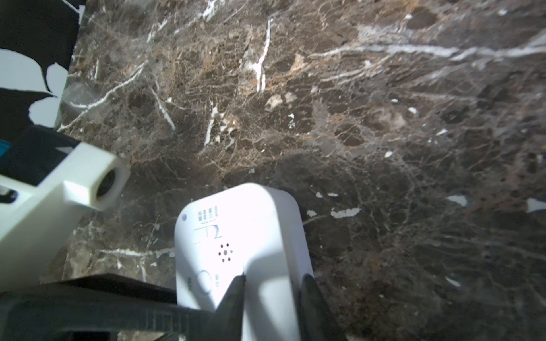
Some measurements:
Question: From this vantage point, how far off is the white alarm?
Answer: 10.4cm

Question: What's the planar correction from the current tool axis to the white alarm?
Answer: 1.7cm to the left, then 1.6cm up

